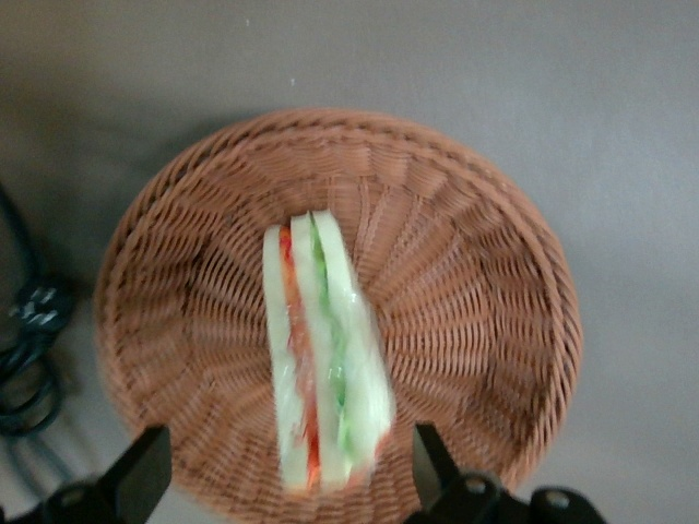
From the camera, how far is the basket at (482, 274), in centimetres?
28.1
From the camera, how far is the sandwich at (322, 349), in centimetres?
20.8
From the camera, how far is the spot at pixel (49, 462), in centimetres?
35.9
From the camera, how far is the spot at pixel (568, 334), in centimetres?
24.7
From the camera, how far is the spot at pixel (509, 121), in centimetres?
26.6
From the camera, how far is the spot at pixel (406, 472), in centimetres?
31.1
